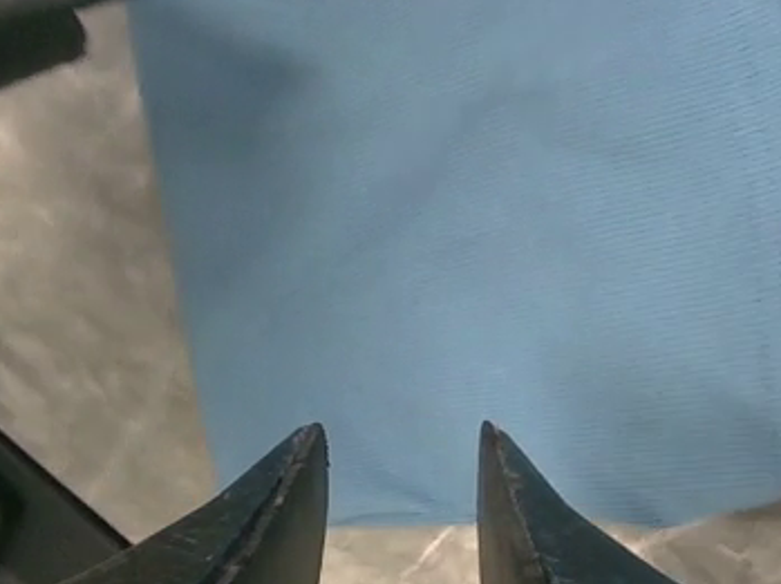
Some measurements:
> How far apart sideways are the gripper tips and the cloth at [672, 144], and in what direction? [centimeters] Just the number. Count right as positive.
6.3
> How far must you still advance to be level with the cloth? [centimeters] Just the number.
8.9
